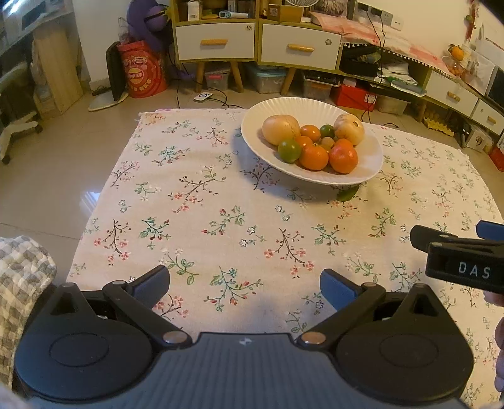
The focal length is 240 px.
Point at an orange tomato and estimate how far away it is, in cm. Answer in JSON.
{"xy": [314, 158], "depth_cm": 27.4}
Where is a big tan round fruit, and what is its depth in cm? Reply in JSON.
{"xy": [279, 128], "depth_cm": 28.1}
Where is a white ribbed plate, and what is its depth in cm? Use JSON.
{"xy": [308, 111], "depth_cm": 36.1}
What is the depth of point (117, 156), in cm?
83.9
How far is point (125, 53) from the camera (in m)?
0.881
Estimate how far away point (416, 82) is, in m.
0.836
